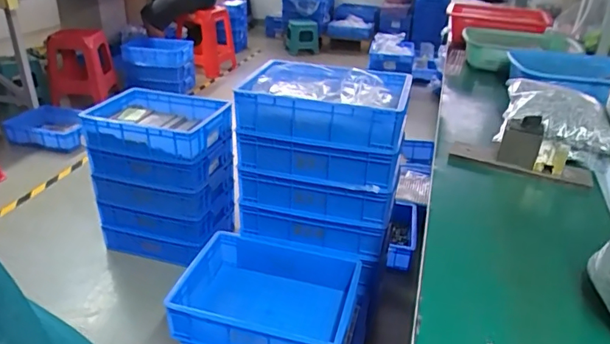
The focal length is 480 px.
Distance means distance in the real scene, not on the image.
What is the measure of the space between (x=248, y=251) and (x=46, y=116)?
183.4 centimetres

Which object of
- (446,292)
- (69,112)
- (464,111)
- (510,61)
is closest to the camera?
(446,292)

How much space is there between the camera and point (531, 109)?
0.77 m

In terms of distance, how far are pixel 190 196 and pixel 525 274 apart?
45.76 inches

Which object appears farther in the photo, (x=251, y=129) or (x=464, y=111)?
(x=251, y=129)

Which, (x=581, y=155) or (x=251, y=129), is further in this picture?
(x=251, y=129)

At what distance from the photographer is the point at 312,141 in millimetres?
1136

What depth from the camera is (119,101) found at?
5.575 ft

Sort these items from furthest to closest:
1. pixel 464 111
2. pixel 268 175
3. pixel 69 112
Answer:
pixel 69 112 > pixel 268 175 > pixel 464 111

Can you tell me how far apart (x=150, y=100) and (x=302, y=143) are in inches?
31.49

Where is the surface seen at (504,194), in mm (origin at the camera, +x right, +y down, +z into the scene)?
(295, 33, 705)

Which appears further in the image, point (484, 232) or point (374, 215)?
point (374, 215)

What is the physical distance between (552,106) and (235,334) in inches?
30.46

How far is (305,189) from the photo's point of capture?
1.20 meters

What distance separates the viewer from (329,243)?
1.25 meters

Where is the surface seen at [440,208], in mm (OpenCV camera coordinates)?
(181, 49, 639)

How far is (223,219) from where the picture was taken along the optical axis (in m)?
1.72

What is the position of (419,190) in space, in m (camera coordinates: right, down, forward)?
(0.456, 0.074, 1.893)

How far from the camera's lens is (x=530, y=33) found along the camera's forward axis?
125.7 centimetres

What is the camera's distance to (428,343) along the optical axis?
434 mm

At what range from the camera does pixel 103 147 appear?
1.51m

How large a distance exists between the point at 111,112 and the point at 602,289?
5.238ft

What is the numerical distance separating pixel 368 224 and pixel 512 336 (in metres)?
0.74
